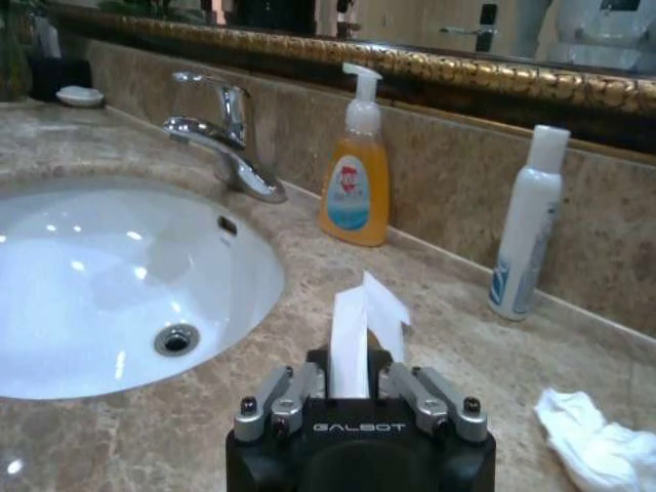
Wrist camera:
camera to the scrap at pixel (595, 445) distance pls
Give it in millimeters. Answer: 198 mm.
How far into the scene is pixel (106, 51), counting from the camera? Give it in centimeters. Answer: 80.4 cm.
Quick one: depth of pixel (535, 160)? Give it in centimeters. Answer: 29.6 cm.
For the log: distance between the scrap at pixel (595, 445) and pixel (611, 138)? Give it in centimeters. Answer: 23.4 cm.
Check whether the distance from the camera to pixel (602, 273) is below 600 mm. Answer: Yes.
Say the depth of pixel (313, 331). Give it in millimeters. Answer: 285 mm.
